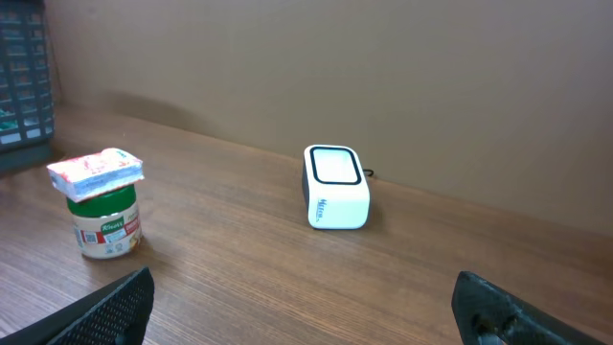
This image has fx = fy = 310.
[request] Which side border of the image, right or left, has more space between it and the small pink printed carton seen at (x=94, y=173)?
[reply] right
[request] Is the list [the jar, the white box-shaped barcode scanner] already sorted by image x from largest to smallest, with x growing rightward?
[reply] no
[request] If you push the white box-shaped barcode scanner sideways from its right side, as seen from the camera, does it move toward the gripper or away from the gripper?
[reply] toward the gripper
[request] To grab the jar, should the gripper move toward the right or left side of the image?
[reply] left
